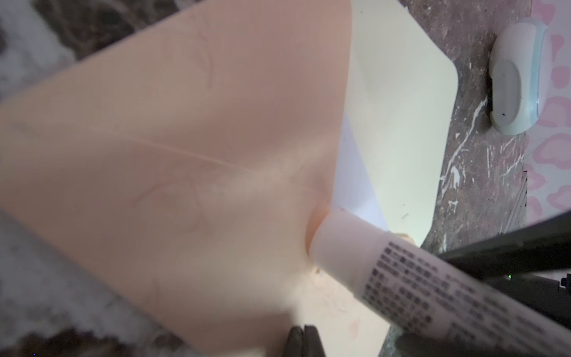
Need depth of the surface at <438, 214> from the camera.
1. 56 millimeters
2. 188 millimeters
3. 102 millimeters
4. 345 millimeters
2

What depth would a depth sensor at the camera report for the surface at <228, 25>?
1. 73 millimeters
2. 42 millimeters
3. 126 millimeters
1

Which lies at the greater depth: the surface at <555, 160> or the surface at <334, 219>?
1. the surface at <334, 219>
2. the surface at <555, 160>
2

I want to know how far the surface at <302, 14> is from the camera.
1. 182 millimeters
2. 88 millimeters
2

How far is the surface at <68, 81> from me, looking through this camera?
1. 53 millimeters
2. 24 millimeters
1

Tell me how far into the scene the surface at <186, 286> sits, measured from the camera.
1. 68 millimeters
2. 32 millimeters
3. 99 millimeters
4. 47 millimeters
1

